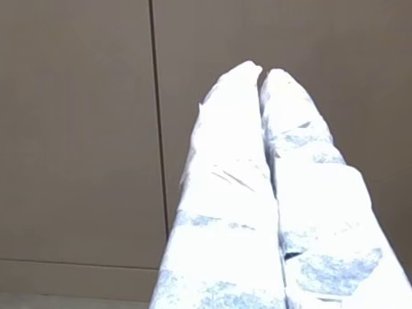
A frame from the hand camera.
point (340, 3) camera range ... 63 centimetres
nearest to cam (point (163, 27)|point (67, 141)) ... point (163, 27)
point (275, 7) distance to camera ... 64 centimetres
